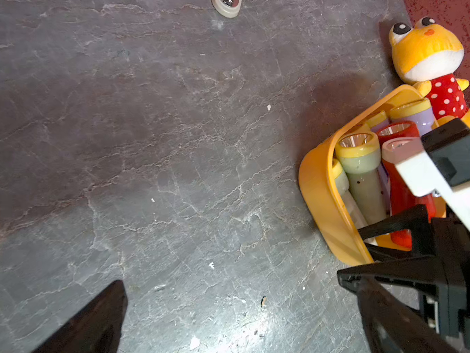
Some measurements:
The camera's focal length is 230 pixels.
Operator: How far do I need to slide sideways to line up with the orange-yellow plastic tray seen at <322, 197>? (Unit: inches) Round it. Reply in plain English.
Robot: For the orange-yellow plastic tray seen at <322, 197>: 3 inches to the right.
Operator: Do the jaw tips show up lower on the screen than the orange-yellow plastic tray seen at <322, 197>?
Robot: Yes.
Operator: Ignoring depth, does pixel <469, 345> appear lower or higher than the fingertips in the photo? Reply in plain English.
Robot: Pixel <469, 345> is lower in the photo.
